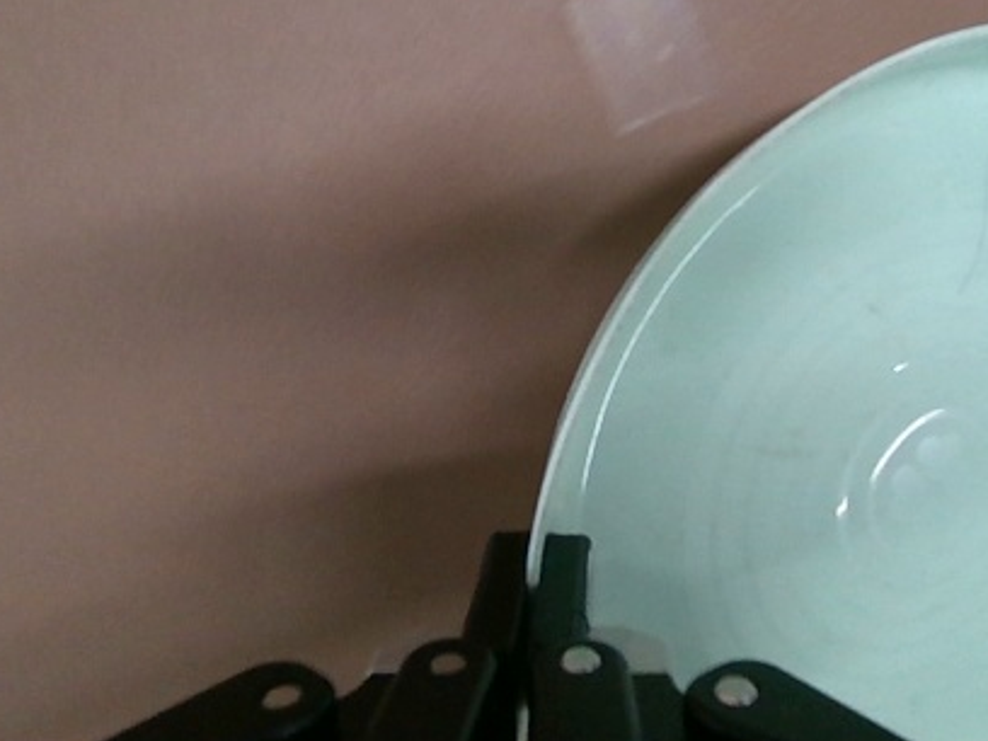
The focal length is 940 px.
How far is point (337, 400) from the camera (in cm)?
19.9
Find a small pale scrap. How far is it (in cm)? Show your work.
Position in the image: (638, 32)
Endpoints: (588, 66), (698, 28)
Size in the image = √((698 − 588)² + (66 − 28)²) = 116 px
Real size ≈ 2.4 cm
Distance from the camera = focal length × real size / size in the image = 940 × 2.4 / 116 = 19.4 cm
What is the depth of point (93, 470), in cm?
19.6
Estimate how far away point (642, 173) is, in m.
0.198
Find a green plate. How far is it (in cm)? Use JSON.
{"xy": [943, 417], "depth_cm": 16.8}
